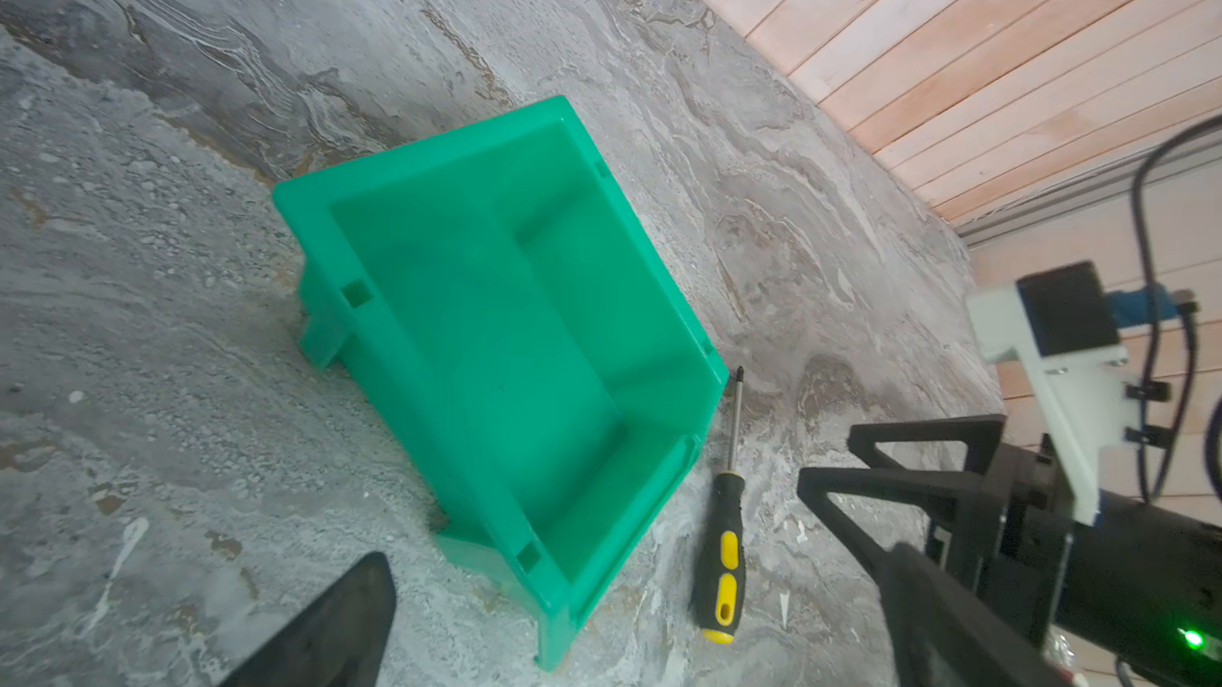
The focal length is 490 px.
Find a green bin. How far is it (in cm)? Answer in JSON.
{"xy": [497, 306], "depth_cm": 25.0}
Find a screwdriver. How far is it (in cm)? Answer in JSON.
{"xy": [721, 556], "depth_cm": 27.0}
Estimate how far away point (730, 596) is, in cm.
26.4
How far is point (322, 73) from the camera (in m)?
0.226
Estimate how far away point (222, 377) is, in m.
0.175
